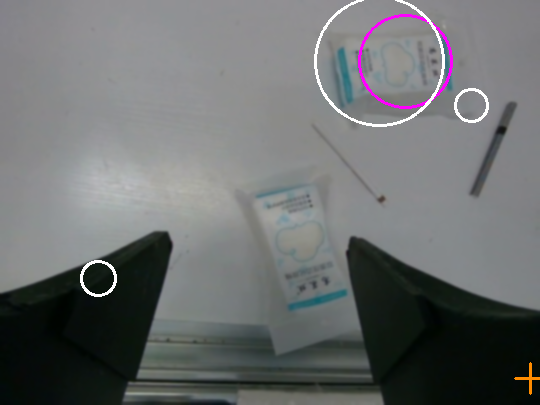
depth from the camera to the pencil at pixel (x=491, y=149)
40.1 centimetres.
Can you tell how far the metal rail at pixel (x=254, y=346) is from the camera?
36.6 centimetres.
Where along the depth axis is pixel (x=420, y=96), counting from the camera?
35.1 centimetres.
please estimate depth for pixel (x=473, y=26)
40.6 centimetres.
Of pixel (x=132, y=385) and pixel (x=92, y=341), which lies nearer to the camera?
Pixel (x=92, y=341).
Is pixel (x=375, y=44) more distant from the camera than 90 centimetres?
No.
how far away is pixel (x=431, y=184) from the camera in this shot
39.0 centimetres.
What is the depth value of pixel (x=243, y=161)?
36.0 centimetres.
